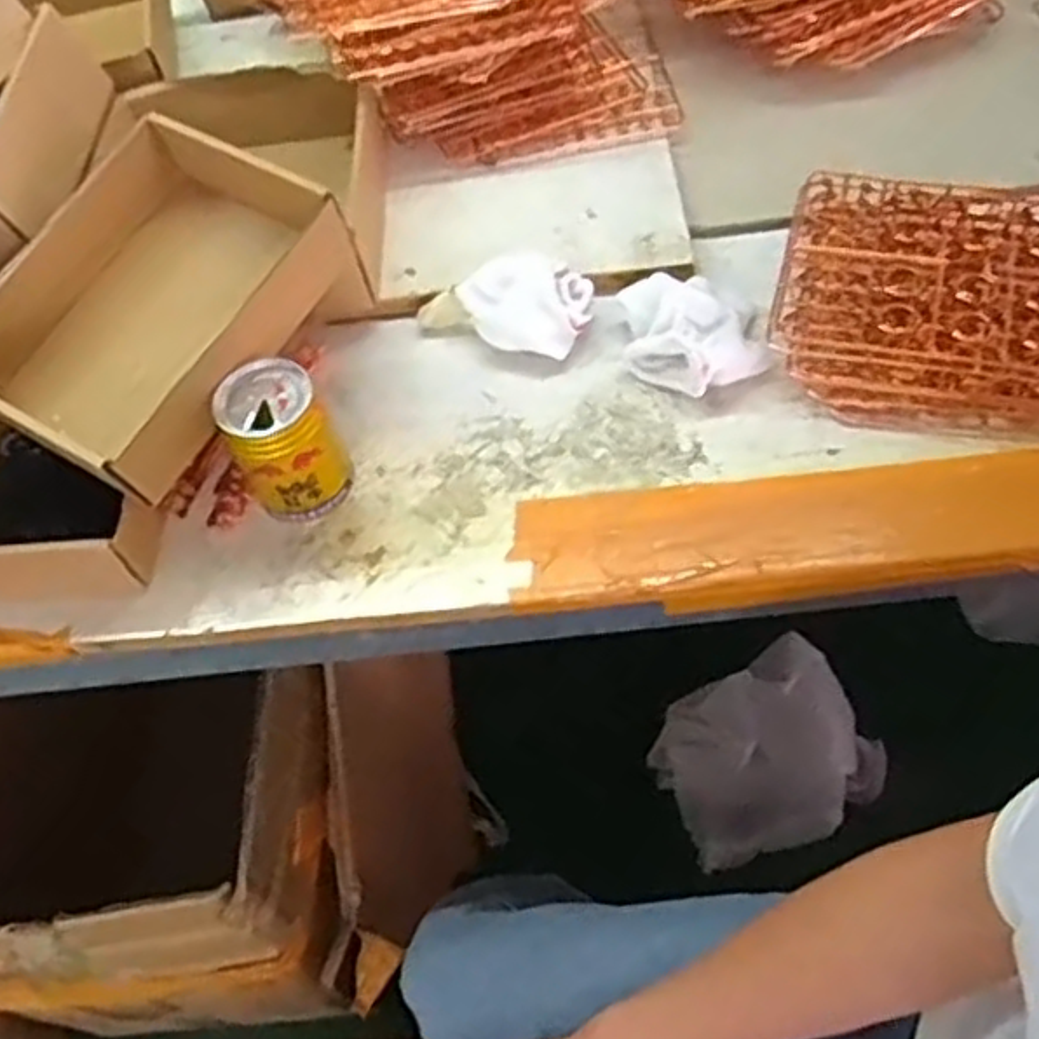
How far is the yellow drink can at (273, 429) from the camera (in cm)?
63.3
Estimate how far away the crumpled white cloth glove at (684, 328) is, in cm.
68.9
